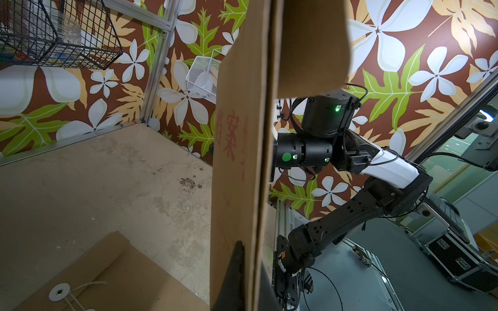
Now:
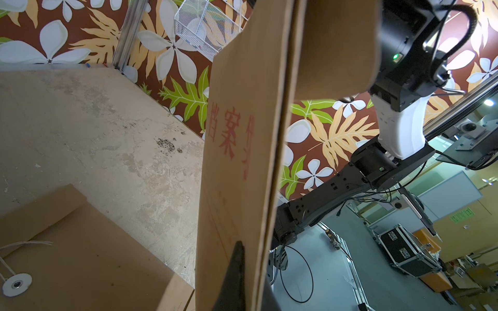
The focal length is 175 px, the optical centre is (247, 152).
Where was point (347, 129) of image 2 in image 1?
hidden
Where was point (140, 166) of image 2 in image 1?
[168, 206]
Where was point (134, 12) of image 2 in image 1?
[154, 76]
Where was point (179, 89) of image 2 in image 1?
[195, 130]
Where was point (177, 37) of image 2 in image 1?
[189, 91]
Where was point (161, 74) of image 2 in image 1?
[179, 120]
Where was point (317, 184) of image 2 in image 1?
[334, 200]
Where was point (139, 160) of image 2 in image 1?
[167, 201]
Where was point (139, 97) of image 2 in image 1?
[162, 143]
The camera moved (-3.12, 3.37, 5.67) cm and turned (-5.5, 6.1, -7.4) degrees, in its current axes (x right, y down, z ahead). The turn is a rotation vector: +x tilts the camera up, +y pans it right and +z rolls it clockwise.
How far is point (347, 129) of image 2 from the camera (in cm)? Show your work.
In image 1: hidden, so can't triangulate
Estimated depth ≈ 65.5 cm
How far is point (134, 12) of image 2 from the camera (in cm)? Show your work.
In image 1: (154, 76)
Lens distortion: small, but non-square pixels can throw off triangulation
Estimated depth ≈ 60.9 cm
